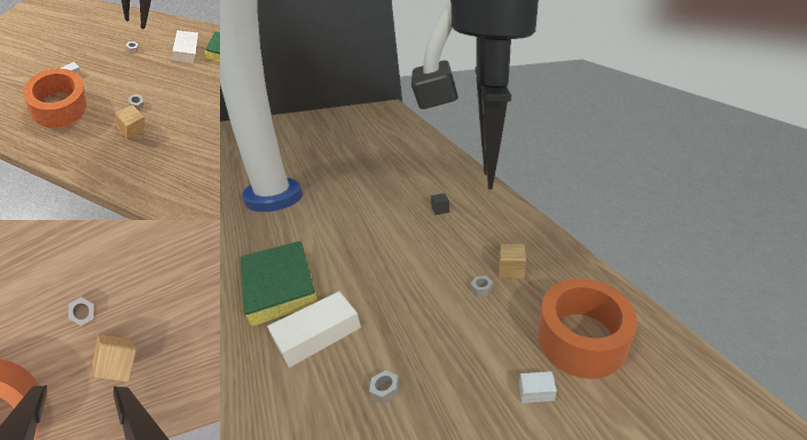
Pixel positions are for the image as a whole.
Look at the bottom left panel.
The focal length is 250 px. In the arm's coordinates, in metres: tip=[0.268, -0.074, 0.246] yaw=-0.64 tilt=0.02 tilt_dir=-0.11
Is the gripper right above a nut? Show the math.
Nut: pixel (83, 318)
Where the gripper would land: (78, 314)
Error right in the image ≈ 0.006 m
Error up in the image ≈ -0.003 m
Image right, in the arm's axes = (cos(yaw), sin(yaw)) = (cos(-0.64), sin(-0.64)) = (0.802, -0.597)
Image up, in the arm's axes = (-sin(yaw), cos(yaw)) = (0.597, 0.802)
Move = error right · image right + error up · image up = 0.006 · (0.802, -0.597) + (-0.003) · (0.597, 0.802) = (0.003, -0.006) m
Goal = tip + move = (0.268, -0.074) + (0.003, -0.006) = (0.271, -0.080) m
Distance to move = √(0.003² + (-0.006)²) = 0.007 m
Lined up (within 0.02 m)? 0.007 < 0.02, so yes
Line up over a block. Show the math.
Block: pixel (113, 358)
Where the gripper would land: (78, 314)
Error right in the image ≈ 0.035 m
Error up in the image ≈ -0.037 m
Image right, in the arm's axes = (cos(yaw), sin(yaw)) = (cos(-0.64), sin(-0.64)) = (0.802, -0.597)
Image up, in the arm's axes = (-sin(yaw), cos(yaw)) = (0.597, 0.802)
Move = error right · image right + error up · image up = 0.035 · (0.802, -0.597) + (-0.037) · (0.597, 0.802) = (0.006, -0.051) m
Goal = tip + move = (0.268, -0.074) + (0.006, -0.051) = (0.274, -0.125) m
Distance to move = √(0.006² + (-0.051)²) = 0.051 m
Already lined up (within 0.02 m)? 0.051 ≥ 0.02, so no
